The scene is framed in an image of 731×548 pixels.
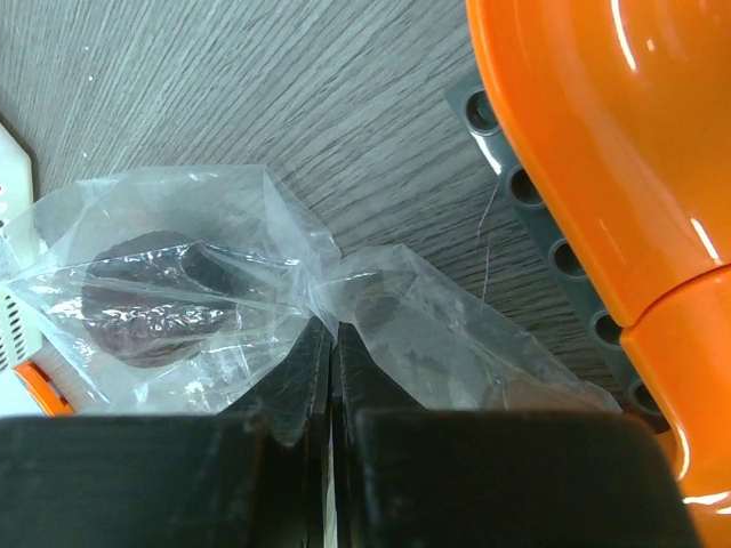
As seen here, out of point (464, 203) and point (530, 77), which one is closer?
point (530, 77)

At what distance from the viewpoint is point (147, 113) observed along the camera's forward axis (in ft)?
0.569

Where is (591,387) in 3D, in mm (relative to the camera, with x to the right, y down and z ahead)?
(55, 28, 122)

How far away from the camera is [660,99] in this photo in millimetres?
65

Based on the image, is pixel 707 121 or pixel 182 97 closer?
pixel 707 121

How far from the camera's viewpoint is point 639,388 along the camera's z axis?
0.102 meters

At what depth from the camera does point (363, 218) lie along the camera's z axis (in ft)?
0.453

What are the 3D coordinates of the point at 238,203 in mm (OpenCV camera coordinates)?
(-42, -23, 160)

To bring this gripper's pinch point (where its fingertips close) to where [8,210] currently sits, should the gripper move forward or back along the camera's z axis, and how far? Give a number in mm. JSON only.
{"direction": "forward", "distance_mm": 111}

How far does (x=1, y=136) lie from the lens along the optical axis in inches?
9.56

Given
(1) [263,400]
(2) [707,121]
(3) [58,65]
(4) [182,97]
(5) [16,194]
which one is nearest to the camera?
(2) [707,121]

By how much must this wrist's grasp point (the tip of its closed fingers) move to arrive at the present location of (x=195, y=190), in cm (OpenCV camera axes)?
(-4.8, -4.6, 1.8)

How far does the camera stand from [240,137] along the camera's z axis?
5.95 inches

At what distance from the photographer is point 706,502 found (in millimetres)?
91

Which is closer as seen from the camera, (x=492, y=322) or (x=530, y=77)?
(x=530, y=77)

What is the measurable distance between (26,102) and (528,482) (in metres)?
0.278

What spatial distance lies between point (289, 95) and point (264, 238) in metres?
0.047

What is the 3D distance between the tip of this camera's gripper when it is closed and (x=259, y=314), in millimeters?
29

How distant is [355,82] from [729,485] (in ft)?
0.358

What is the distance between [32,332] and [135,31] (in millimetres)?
343

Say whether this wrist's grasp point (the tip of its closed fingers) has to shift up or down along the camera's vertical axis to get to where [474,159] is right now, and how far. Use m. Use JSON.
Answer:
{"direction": "up", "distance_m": 0.042}

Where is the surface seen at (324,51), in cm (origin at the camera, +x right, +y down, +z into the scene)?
(-1.0, -5.4, 11.9)

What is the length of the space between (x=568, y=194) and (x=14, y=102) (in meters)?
0.271

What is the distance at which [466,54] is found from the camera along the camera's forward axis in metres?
0.100

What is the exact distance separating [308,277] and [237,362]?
0.140 feet

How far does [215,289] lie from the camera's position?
6.55 inches

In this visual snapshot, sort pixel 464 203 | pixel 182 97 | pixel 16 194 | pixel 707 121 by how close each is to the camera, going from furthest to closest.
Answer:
pixel 16 194
pixel 182 97
pixel 464 203
pixel 707 121
